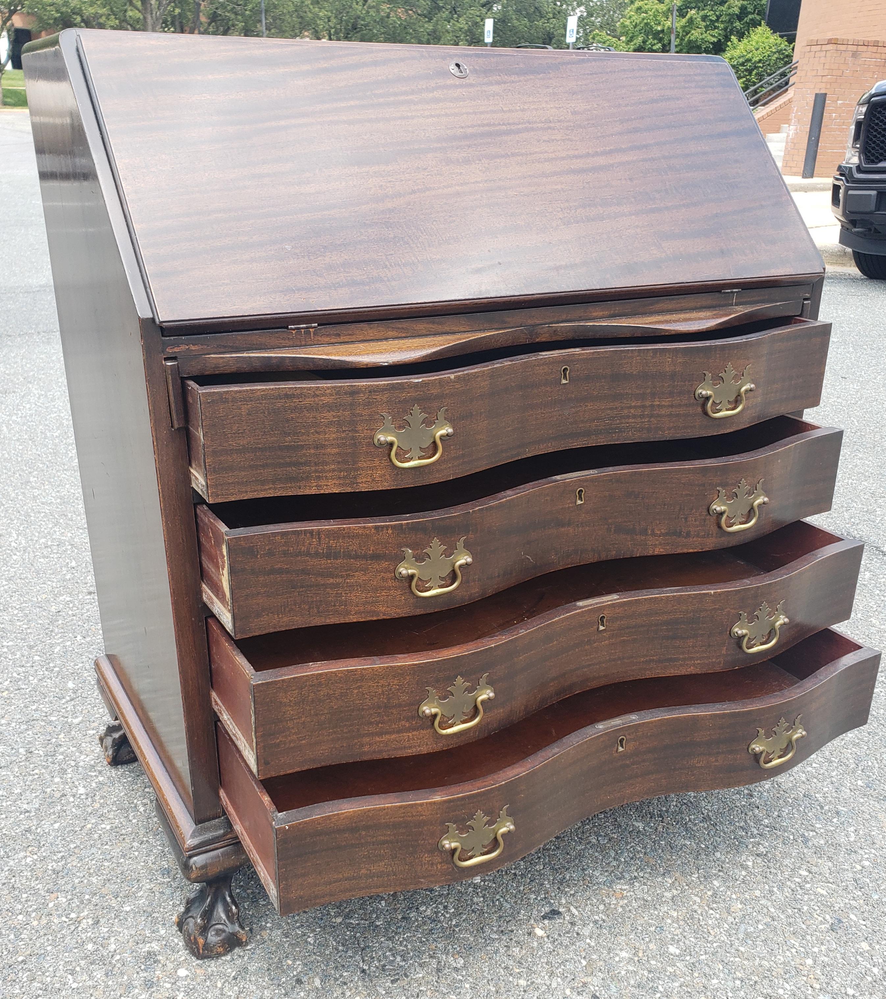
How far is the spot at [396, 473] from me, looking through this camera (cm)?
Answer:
Roughly 150.3 cm
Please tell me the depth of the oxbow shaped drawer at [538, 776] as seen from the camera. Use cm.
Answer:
Roughly 161.5 cm
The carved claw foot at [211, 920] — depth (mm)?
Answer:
Roughly 1691 mm
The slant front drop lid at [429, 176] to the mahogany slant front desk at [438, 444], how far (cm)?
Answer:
Roughly 33.5 cm
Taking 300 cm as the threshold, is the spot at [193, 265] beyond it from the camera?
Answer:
No
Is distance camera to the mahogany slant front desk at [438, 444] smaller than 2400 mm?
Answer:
Yes
